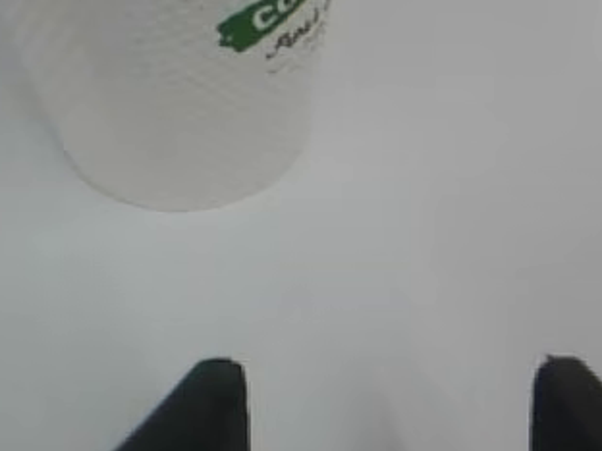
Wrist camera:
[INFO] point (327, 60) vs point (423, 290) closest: point (423, 290)
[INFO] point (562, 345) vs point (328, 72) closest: point (562, 345)
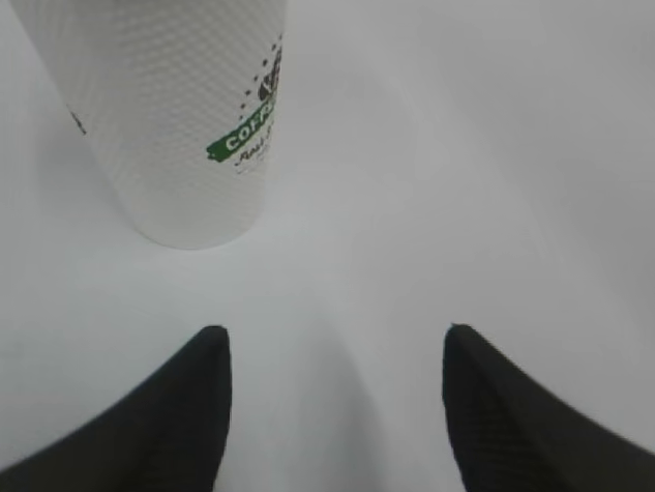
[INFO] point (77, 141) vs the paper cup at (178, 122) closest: paper cup at (178, 122)
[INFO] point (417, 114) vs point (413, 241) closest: point (413, 241)
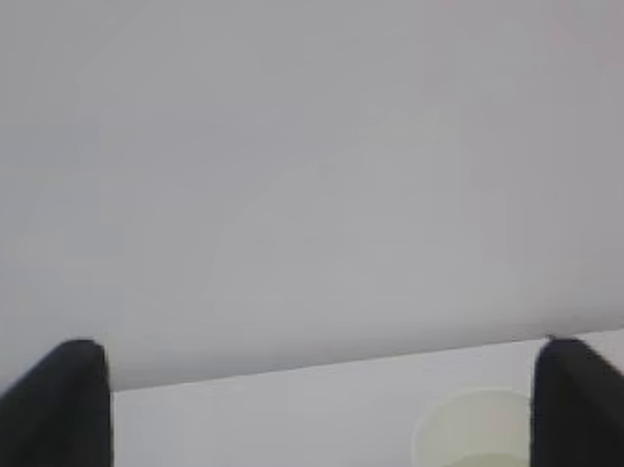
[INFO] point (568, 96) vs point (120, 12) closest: point (120, 12)
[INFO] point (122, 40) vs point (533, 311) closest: point (122, 40)
